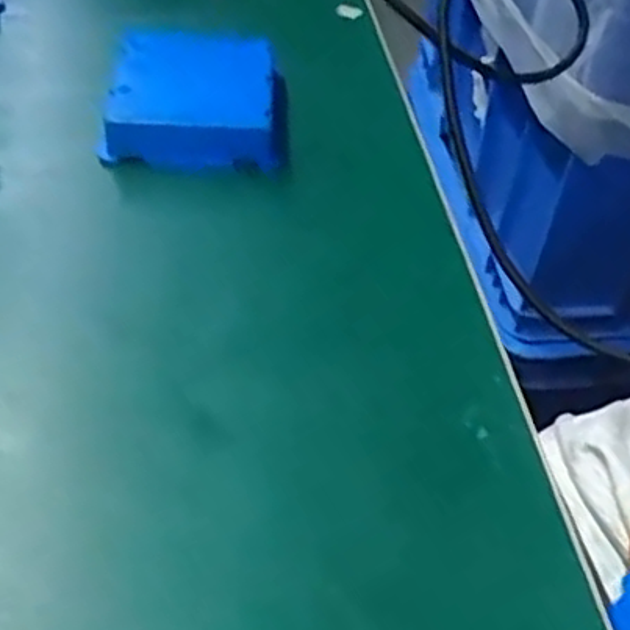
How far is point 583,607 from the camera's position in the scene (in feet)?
0.700

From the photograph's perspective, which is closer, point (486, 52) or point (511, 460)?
point (511, 460)

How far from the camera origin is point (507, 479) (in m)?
0.242

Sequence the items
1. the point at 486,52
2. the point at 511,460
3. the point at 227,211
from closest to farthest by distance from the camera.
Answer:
the point at 511,460
the point at 227,211
the point at 486,52

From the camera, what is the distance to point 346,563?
220mm

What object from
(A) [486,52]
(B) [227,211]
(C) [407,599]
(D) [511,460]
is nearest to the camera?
(C) [407,599]

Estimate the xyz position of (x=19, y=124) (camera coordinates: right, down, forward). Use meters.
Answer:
(-0.108, -0.069, 0.338)

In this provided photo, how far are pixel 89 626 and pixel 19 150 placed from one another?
7.31 inches

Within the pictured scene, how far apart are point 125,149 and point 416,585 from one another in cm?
18.8

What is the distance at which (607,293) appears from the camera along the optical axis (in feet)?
2.167

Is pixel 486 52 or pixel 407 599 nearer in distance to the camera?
pixel 407 599

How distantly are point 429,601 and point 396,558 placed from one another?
0.045 ft

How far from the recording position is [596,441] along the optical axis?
386 mm

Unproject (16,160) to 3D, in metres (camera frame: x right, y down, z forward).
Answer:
(-0.105, -0.054, 0.325)

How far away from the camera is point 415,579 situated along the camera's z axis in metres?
0.219

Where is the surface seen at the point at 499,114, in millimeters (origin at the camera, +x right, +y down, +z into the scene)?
(125, -135, 617)

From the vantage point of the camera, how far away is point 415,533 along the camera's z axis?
0.754 feet

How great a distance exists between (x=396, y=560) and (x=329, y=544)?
0.057ft

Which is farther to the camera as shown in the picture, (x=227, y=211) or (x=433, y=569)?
(x=227, y=211)

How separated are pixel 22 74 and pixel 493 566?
0.881ft

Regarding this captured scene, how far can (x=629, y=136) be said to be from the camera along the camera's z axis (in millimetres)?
532

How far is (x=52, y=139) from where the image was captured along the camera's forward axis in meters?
0.335

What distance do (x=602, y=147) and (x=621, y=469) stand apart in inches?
9.51
